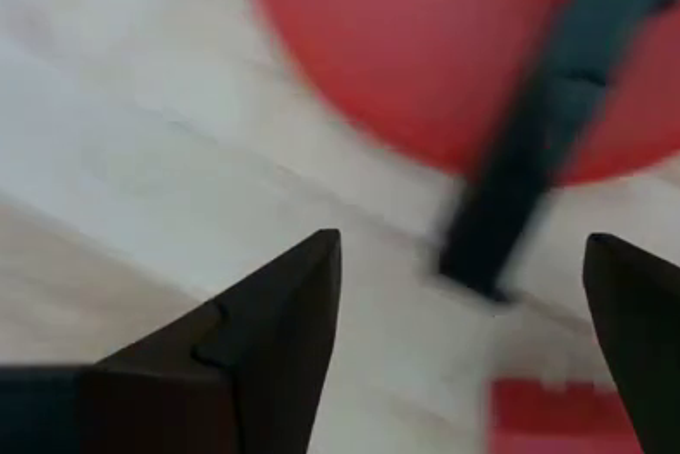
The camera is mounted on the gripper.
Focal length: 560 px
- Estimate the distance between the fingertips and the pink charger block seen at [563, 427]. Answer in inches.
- Around 2.3 inches
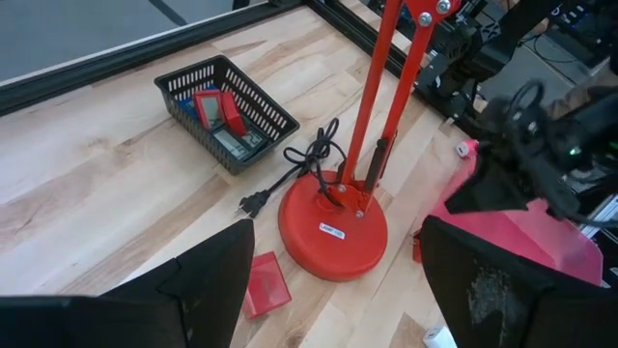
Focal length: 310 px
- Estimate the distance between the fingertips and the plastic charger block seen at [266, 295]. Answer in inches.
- Around 9.5 inches
